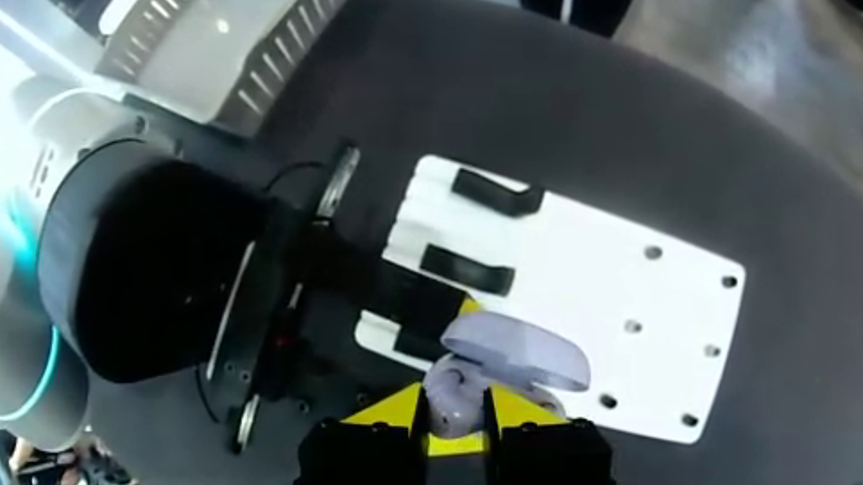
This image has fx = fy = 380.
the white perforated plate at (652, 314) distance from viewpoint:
0.268 m
